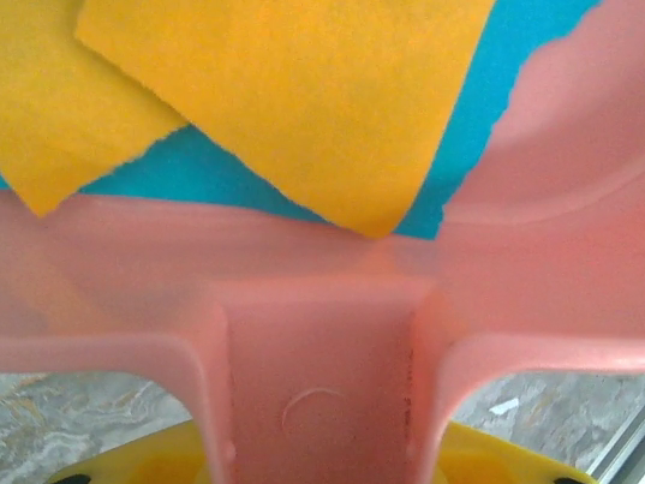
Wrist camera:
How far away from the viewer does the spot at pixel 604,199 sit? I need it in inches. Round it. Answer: 3 in, roughly.
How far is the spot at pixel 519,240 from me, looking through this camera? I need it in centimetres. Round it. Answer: I'd estimate 7 cm.
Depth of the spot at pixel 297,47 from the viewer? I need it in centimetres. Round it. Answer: 6 cm from the camera.
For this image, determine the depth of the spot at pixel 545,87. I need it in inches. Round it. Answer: The camera is 3 in from the spot at pixel 545,87.
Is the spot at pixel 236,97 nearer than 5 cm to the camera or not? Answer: No.
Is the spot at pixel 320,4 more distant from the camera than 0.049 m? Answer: Yes.
